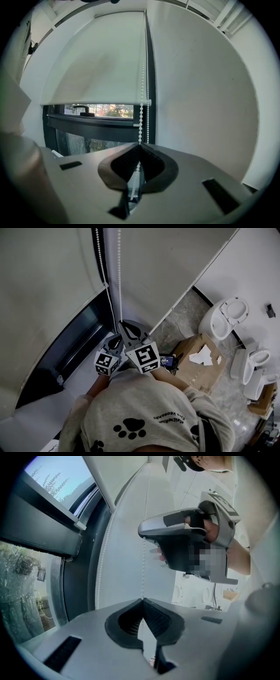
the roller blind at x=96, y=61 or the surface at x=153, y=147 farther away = the roller blind at x=96, y=61
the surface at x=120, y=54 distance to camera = 22.2 centimetres
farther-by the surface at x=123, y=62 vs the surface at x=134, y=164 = 13.2 centimetres
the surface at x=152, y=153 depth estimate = 7.3 centimetres
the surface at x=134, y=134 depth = 26.8 centimetres
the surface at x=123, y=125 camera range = 25.6 centimetres
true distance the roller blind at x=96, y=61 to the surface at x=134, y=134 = 35.1 centimetres
